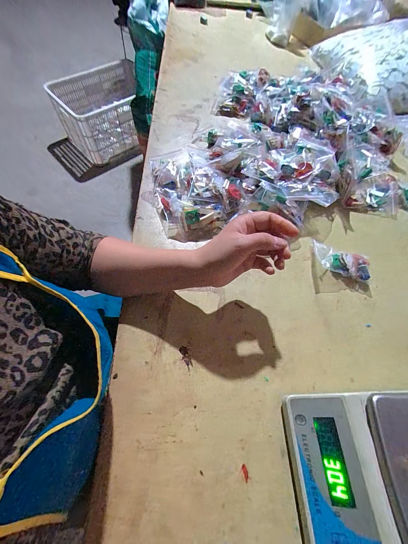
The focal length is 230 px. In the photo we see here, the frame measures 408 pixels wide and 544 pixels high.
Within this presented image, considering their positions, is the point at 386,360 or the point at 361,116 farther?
the point at 361,116

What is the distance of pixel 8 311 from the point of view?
0.214 meters

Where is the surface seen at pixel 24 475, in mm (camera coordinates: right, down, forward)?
(-199, 225, 258)

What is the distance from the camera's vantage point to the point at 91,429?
31.0 cm

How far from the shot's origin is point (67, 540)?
0.823ft

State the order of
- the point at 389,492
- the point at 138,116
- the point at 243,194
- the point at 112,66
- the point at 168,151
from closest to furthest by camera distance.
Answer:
1. the point at 389,492
2. the point at 243,194
3. the point at 168,151
4. the point at 138,116
5. the point at 112,66

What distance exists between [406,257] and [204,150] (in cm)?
48.0

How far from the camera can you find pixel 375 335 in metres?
0.392

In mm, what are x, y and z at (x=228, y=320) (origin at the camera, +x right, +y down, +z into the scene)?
(41, 81, 388)

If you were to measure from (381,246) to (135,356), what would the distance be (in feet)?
1.678

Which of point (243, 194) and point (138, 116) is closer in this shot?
point (243, 194)

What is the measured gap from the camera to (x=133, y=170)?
5.013 feet

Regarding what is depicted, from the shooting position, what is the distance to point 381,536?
0.777 ft

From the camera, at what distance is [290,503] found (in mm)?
287

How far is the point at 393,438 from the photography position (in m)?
0.272

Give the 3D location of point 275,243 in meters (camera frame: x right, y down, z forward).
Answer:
(0.092, -0.037, 0.302)

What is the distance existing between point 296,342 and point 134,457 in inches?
11.15

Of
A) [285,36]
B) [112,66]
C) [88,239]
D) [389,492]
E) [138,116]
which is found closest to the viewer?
[389,492]

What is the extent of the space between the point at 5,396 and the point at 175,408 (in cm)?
20.8

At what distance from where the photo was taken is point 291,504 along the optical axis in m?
0.287

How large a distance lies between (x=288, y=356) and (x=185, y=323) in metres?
0.172

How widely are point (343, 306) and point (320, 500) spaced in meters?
0.273

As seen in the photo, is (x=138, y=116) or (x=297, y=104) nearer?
(x=297, y=104)
